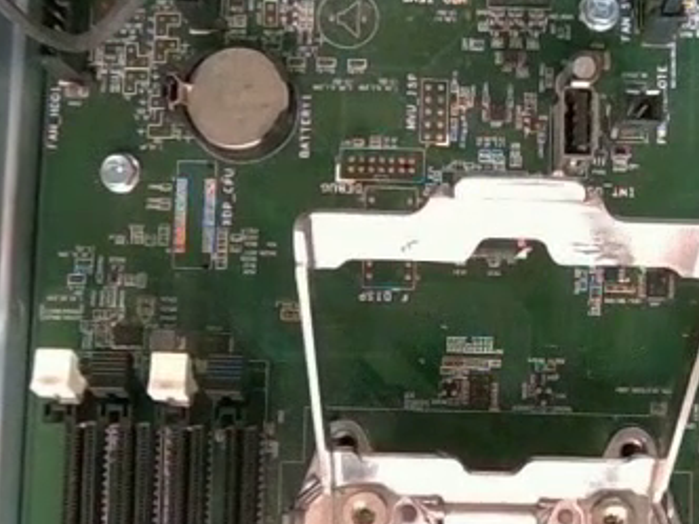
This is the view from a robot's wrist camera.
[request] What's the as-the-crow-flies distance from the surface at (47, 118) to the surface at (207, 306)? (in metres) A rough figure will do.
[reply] It's about 0.05 metres.
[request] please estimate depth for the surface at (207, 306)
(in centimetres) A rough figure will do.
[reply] About 17 centimetres.
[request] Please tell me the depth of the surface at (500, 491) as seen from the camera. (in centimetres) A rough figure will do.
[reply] Roughly 15 centimetres.
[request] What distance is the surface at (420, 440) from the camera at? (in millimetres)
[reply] Approximately 160 millimetres.
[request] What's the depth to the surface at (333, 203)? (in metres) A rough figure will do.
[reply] I'd say 0.17 metres.
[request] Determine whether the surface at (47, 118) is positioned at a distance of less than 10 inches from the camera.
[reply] Yes.
